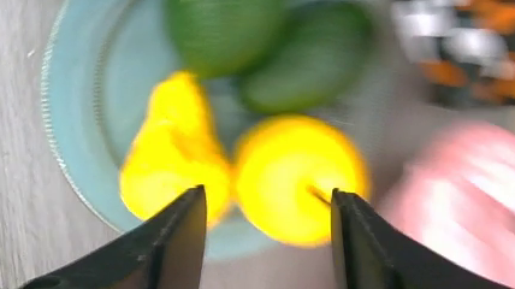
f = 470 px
The yellow fruit at <292, 159> lies ahead of the gripper tips, along the gripper axis, by 8.2 cm.
Relative to the gripper, the plate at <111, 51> is on the left.
Seen from the wrist camera, the yellow fruit at <292, 159> is offset from the fingertips by 1.0 cm right.
In the pointing direction, the distance still to close between the jaws and the plate is 13.3 cm.
